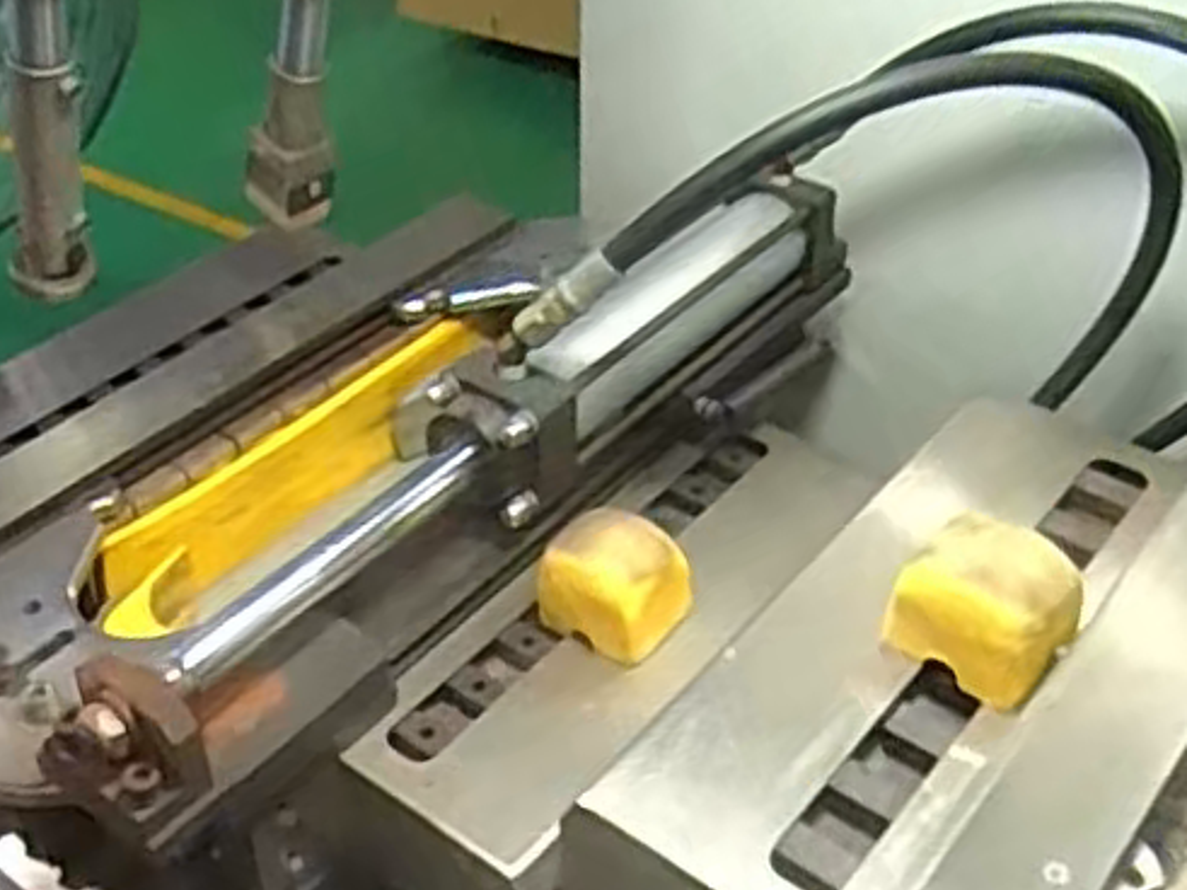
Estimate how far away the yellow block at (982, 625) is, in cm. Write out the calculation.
Edges: (904, 563), (1057, 658)
Real size ≈ 7.7 cm
Apparent size = √((1057 - 904)² + (658 - 563)²) = 180 px
Focal length ≈ 1430 px
Distance from the camera = focal length × real size / apparent size = 1430 × 7.7 / 180 = 61.2 cm
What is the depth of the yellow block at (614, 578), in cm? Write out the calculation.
Edges: (548, 544), (680, 625)
Real size ≈ 7.9 cm
Apparent size = √((680 - 548)² + (625 - 544)²) = 155 px
Distance from the camera = focal length × real size / apparent size = 1430 × 7.9 / 155 = 72.9 cm
